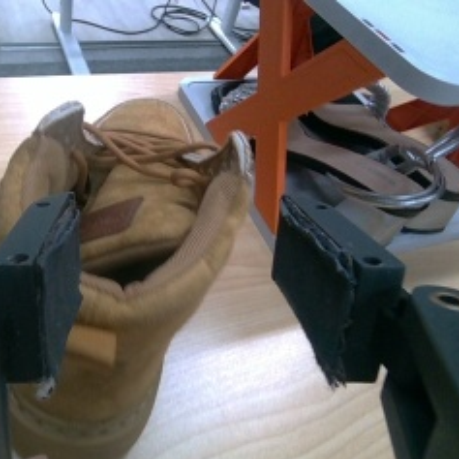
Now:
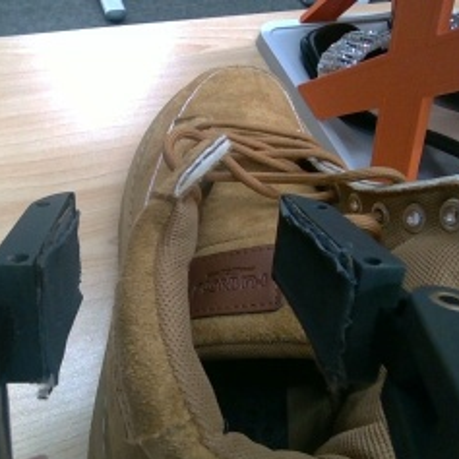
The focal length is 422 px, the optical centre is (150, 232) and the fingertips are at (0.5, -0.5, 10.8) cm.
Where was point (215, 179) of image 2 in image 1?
[109, 164]
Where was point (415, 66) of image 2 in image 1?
[272, 99]
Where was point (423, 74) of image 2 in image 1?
[278, 105]
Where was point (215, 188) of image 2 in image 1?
[111, 173]
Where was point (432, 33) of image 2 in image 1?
[281, 74]
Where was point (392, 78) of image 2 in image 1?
[260, 110]
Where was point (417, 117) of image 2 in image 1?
[278, 137]
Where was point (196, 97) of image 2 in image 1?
[109, 118]
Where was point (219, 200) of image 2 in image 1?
[113, 182]
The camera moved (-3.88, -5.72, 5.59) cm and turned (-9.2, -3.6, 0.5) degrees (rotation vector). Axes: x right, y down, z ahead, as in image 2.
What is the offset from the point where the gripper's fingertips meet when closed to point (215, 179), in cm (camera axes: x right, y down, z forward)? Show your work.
Match in image 1: (109, 164)
Lens distortion: small
With the camera's turn undone = (109, 164) rotated by (9.2, 3.6, -0.5) degrees = (134, 93)
Shift in y = 93 - 179 = -86 px
Pixels from centre = 93 - 232 = -139 px
Depth = (focal length * move down - pixels from centre * move ahead) / shift = (422 * (-5.72) - (-139) * 5.59) / (-86) = (-2413.84 - (-777.01)) / (-86) = -1636.83 / (-86) = 19.0 cm
Right of the camera = (x - centre x) * depth / focal length = (215 - 150) * 19.0 / 422 = 2.9 cm
Down from the camera = (y - centre y) * depth / focal length = (179 - 232) * 19.0 / 422 = -2.4 cm
Offset = (right, down, depth) - fingertips = (2.9, -2.4, 19.0) - (0.5, -0.5, 10.8) = (2.4, -1.9, 8.2) cm
Between the fingers? no
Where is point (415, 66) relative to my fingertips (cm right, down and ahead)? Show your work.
Match in image 1: (272, 99)
Lens distortion: small
With the camera's turn undone = (272, 99) rotated by (9.2, 3.6, -0.5) degrees = (309, 15)
Shift in x = 309 - 415 = -106 px
Pixels from centre = 309 - 150 = 159 px
Depth = (focal length * move right - pixels from centre * move ahead) / shift = (422 * (-3.88) - 159 * 5.59) / (-106) = (-1637.36 - 888.81) / (-106) = -2526.17 / (-106) = 23.8 cm
Right of the camera ≈ 15.1 cm
Down from the camera ≈ -9.5 cm
Offset = (right, down, depth) - fingertips = (15.1, -9.5, 23.8) - (0.5, -0.5, 10.8) = (14.6, -9.0, 13.0) cm
Between the fingers? no
